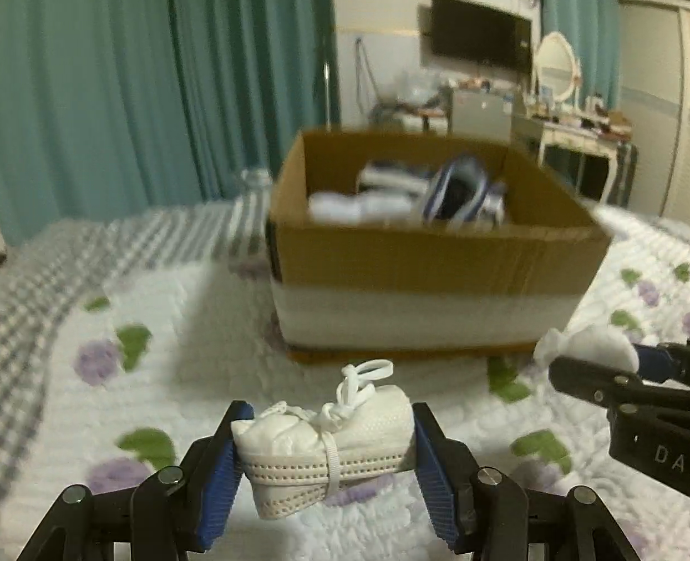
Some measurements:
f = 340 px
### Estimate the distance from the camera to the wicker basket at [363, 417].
no wicker basket visible

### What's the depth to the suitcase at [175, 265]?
suitcase not visible

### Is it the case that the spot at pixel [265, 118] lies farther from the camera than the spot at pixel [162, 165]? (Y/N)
Y

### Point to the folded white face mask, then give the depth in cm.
[324, 453], 8.8cm

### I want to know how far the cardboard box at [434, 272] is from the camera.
17.3cm

